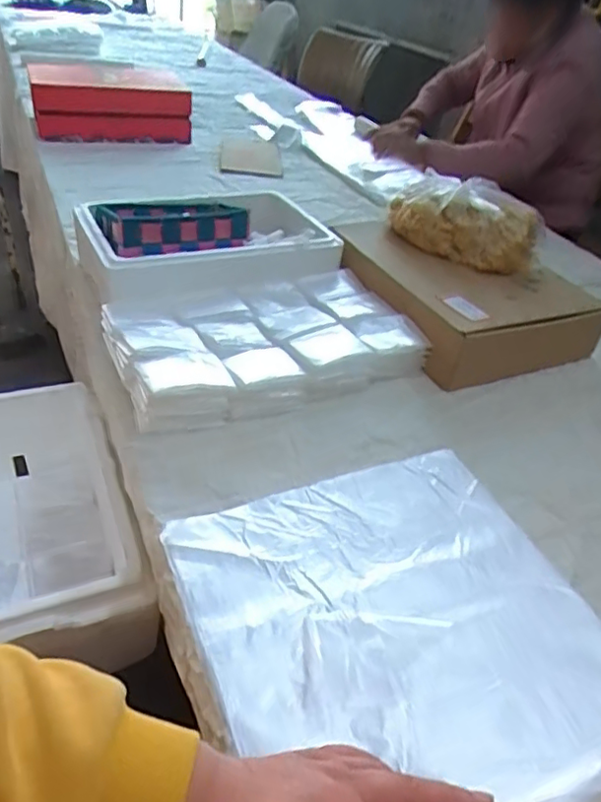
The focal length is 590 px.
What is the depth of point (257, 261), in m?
0.779
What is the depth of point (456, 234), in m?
0.781
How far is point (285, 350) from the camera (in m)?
0.683
